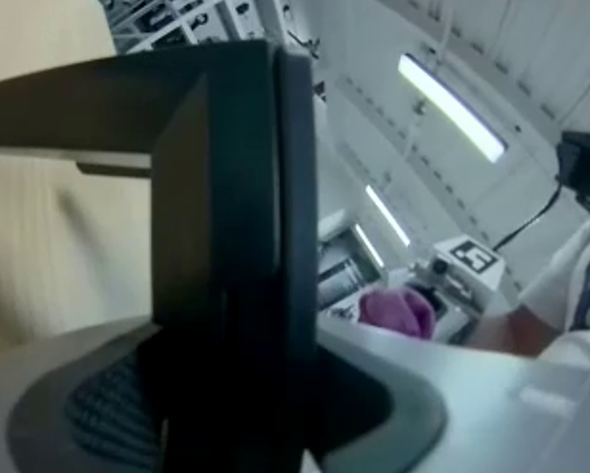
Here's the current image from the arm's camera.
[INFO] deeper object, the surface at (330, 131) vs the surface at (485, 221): surface at (330, 131)
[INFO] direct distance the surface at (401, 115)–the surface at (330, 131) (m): 1.55
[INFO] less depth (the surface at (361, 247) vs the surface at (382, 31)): surface at (382, 31)
